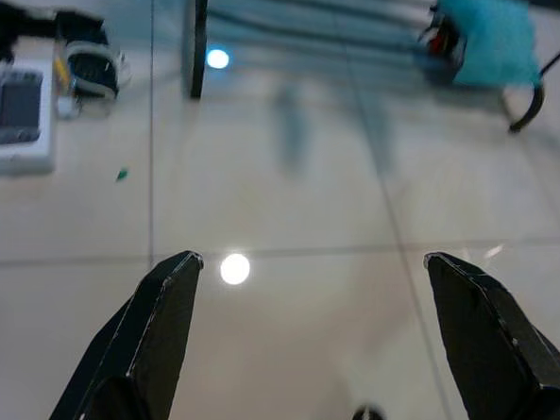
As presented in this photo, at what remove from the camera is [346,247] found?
83.3cm

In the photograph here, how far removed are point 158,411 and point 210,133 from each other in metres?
0.823

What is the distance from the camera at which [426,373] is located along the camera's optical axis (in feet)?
2.527

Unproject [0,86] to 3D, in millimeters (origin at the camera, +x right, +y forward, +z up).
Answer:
(-522, 720, 231)

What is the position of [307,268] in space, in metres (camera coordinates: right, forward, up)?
(0.057, 0.795, -0.122)

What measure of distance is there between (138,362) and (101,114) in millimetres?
856

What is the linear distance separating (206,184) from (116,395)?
75.9cm

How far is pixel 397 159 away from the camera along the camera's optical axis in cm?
97.4

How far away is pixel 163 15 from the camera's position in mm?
963

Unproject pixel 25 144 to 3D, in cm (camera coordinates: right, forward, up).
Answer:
(-45.3, 68.5, 11.6)

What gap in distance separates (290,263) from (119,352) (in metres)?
0.726

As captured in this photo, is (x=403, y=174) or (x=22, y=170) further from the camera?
(x=403, y=174)

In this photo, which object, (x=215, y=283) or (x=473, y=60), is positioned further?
(x=473, y=60)

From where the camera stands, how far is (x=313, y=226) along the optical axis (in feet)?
2.735

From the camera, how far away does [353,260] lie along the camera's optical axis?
0.826 m

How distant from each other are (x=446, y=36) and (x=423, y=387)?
91.7 cm

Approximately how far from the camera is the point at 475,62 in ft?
3.318

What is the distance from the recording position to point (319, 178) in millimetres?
885

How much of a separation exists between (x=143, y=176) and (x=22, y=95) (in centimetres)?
25.8

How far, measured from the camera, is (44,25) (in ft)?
2.684
